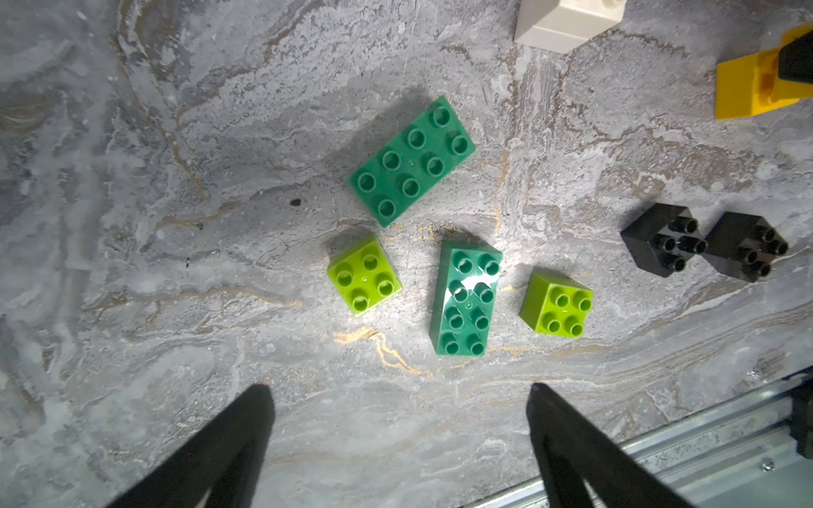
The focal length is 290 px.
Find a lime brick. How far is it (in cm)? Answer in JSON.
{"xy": [362, 276], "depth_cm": 15.4}
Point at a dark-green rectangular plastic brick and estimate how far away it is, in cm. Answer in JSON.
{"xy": [433, 145], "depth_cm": 14.3}
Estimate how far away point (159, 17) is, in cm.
13.2
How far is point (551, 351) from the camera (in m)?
0.20
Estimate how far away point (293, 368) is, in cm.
18.1
